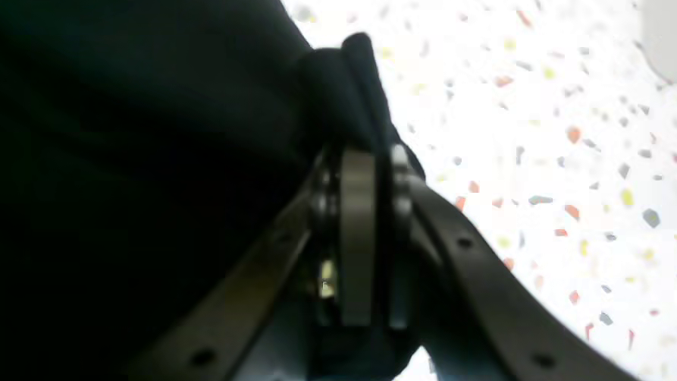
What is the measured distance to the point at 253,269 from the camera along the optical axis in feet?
0.260

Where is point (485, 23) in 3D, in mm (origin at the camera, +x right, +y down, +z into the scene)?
(109, -123, 305)

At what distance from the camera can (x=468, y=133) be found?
0.279 meters

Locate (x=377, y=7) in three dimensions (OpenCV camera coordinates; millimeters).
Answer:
(28, -127, 295)

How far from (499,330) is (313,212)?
0.161 ft

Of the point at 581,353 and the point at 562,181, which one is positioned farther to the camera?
the point at 562,181

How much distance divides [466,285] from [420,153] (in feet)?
0.679

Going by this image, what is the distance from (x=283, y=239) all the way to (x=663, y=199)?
12.54 inches

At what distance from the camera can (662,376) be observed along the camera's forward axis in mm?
250

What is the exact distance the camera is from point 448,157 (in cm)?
27.2

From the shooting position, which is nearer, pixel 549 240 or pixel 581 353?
pixel 581 353

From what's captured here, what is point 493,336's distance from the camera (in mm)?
58

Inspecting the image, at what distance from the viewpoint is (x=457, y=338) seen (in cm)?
7.0

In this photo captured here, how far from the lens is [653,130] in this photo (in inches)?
11.84

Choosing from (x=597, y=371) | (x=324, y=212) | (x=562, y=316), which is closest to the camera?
(x=597, y=371)

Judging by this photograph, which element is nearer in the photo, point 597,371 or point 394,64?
point 597,371

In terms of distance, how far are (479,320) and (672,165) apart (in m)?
0.329

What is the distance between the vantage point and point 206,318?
67 mm

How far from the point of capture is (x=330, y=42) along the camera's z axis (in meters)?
0.282

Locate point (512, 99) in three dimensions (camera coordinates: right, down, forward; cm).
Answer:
(12.5, -6.5, 29.1)

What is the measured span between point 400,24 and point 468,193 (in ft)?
0.416

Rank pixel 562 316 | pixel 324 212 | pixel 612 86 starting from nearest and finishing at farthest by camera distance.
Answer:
pixel 324 212 → pixel 562 316 → pixel 612 86

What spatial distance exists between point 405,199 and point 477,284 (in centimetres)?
3.0
